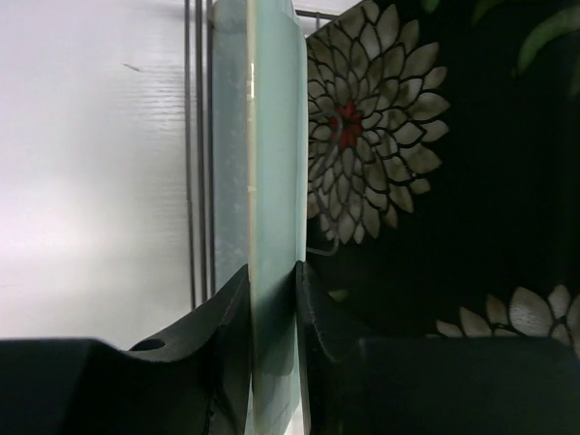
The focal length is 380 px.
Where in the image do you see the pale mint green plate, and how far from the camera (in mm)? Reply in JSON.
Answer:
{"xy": [268, 132], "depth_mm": 120}

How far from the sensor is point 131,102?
0.254 metres

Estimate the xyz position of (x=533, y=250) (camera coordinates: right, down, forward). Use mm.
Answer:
(83, 11, 129)

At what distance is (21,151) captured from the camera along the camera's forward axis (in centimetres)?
23.6

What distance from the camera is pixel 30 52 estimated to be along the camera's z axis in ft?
0.768

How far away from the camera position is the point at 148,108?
25.8cm

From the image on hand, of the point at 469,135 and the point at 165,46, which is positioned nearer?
the point at 469,135

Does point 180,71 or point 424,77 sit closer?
point 424,77

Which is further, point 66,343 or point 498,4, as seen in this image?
point 498,4

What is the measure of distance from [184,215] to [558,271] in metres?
0.220

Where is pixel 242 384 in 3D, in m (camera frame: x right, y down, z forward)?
(-0.013, 0.046, 0.106)

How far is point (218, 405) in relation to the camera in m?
0.084

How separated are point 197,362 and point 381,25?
17.6 cm

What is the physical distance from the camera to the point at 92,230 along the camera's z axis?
252mm

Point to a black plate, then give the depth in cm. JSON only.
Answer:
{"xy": [413, 132], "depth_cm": 17.9}

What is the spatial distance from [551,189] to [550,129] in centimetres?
1.9

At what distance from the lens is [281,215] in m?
0.128

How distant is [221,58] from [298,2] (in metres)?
0.074

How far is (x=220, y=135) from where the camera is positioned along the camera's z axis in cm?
27.3
